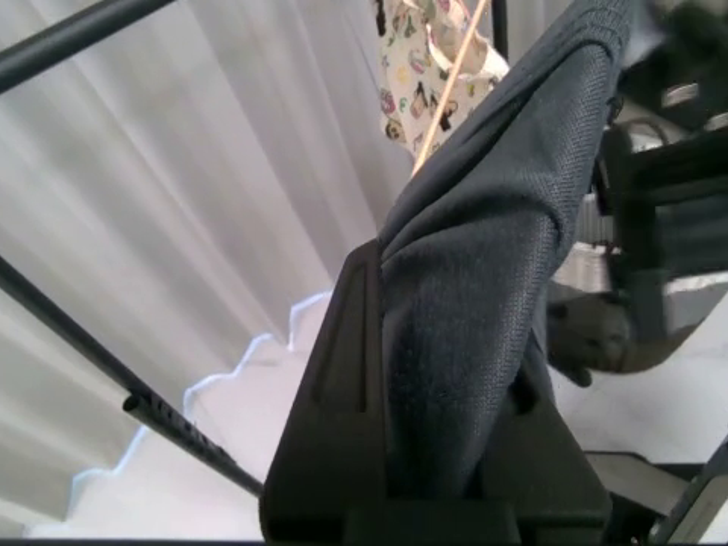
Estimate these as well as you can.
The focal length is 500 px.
proximity winner the surface at (x=683, y=419) vs the surface at (x=431, y=103) = The surface at (x=431, y=103)
proximity winner the surface at (x=176, y=138) vs the surface at (x=219, y=498) = The surface at (x=176, y=138)
real distance the surface at (x=176, y=138) to the surface at (x=46, y=255) = 38.3 centimetres
viewer distance to the surface at (x=41, y=416) = 121.6 centimetres
camera depth of the surface at (x=46, y=255) = 106.4 centimetres
